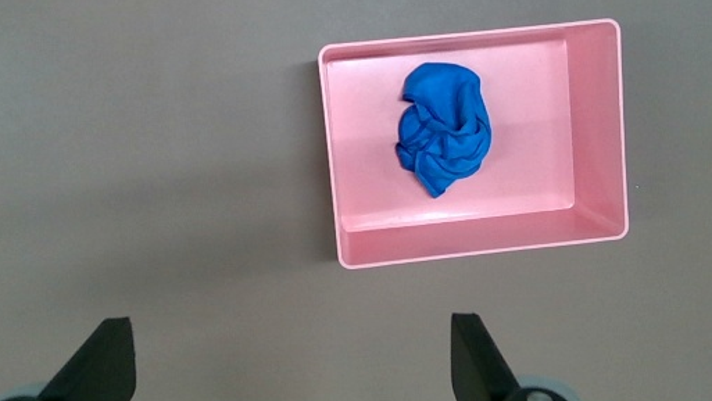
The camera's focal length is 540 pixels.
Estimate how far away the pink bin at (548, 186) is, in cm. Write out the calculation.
True span ≈ 33.2 cm
Opposite edges: (329, 158), (622, 129)
Span in the image = √((622 − 329)² + (158 − 129)²) = 294 px
Depth = focal length × true span / span in the image = 540 × 33.2 / 294 = 61.0 cm
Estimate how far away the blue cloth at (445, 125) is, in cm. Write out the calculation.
True span ≈ 15.9 cm
Opposite edges: (436, 196), (453, 64)
Span in the image = √((453 − 436)² + (196 − 64)²) = 133 px
Depth = focal length × true span / span in the image = 540 × 15.9 / 133 = 64.6 cm
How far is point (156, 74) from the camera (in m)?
0.646
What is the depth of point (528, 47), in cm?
65.3
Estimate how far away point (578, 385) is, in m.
0.703
